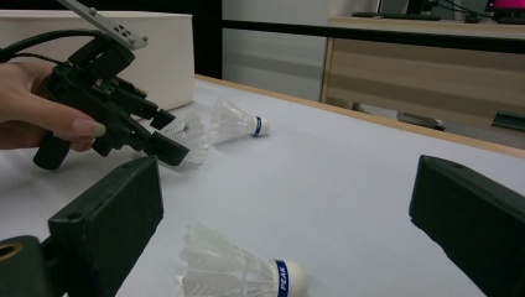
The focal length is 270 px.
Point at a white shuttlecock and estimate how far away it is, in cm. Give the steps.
Position in the image: (234, 124)
Edges: (211, 121), (268, 121)
Size in the image = 268 − 211 = 57 px
True size ≈ 7.8 cm
Depth = focal length × true size / size in the image = 270 × 7.8 / 57 = 36.9 cm
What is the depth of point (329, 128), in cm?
41.4
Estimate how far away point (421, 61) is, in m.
1.256
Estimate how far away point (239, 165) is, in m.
0.308
